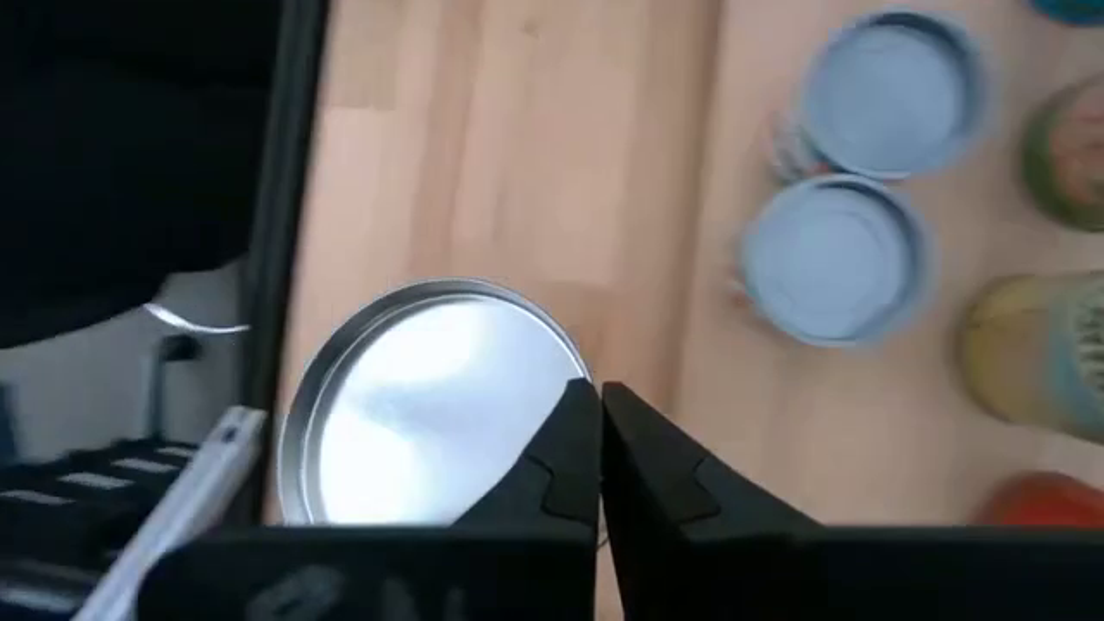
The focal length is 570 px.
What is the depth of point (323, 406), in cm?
12.8
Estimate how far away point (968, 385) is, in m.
0.255
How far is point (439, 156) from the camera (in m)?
0.331
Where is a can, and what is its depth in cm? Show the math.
Position in the image: (1032, 321)
Edges: (1030, 276), (1030, 425)
Size in pixels = 425 - 276 = 149 px
Physical size ≈ 5.9 cm
Depth = focal length × physical size / size in pixels = 570 × 5.9 / 149 = 22.6 cm
